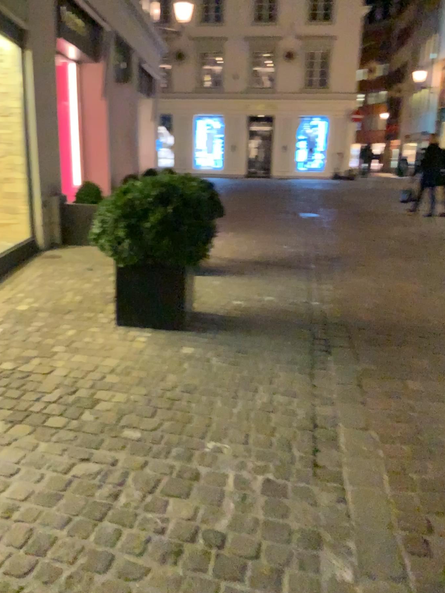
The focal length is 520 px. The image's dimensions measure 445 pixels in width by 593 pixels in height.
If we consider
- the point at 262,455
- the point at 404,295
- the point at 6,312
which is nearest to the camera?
the point at 262,455

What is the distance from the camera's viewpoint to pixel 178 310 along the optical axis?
3.57 m

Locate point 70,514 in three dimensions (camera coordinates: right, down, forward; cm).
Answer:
(-51, 74, 178)

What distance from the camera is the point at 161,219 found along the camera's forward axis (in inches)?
129

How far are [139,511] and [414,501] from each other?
3.35 ft

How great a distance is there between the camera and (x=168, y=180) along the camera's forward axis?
3.58 meters

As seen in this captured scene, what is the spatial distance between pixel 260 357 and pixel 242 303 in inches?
43.3

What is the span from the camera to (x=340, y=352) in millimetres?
3383

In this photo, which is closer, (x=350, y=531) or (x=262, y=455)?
(x=350, y=531)

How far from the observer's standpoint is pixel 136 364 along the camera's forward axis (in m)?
3.03

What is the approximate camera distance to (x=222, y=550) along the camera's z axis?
1680 millimetres

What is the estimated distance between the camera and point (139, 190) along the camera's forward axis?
11.3ft

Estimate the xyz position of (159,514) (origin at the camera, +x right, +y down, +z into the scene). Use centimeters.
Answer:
(-22, 75, 181)

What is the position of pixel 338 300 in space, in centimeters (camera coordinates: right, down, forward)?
(98, 3, 445)

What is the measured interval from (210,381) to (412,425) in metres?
1.05

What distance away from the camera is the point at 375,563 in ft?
5.51

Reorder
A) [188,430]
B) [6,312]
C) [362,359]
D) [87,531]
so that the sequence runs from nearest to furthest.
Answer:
[87,531] → [188,430] → [362,359] → [6,312]

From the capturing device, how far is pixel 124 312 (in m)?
3.64

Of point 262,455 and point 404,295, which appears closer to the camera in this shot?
point 262,455

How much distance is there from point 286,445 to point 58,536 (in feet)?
3.38

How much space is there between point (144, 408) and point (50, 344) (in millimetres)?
1006

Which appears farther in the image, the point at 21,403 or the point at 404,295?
the point at 404,295

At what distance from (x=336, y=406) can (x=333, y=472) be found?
23.0 inches
